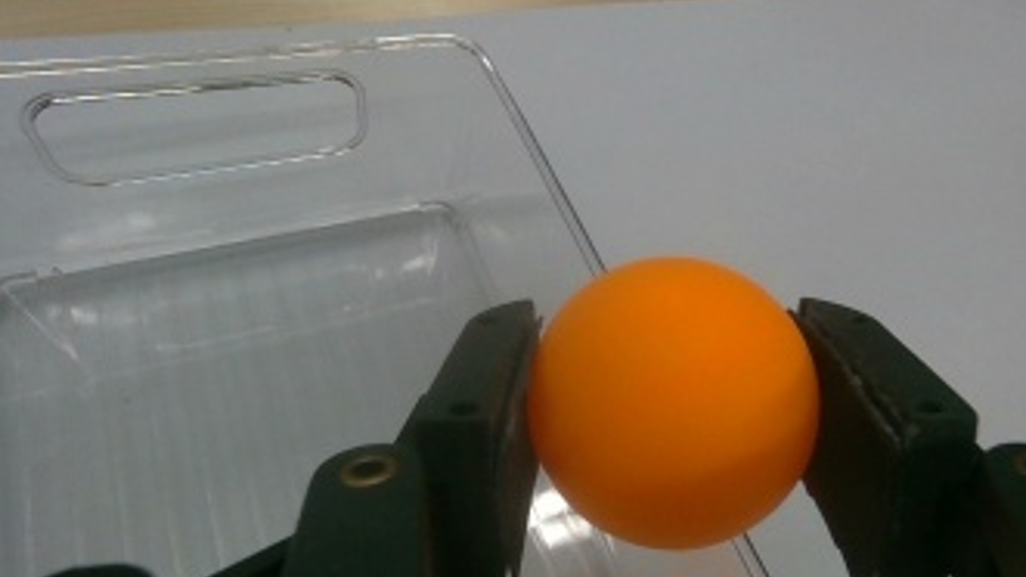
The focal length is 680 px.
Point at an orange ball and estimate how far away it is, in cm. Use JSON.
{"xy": [671, 386], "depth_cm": 7.6}
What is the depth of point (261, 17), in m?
0.32
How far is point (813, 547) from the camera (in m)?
0.23
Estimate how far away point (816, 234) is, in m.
0.31
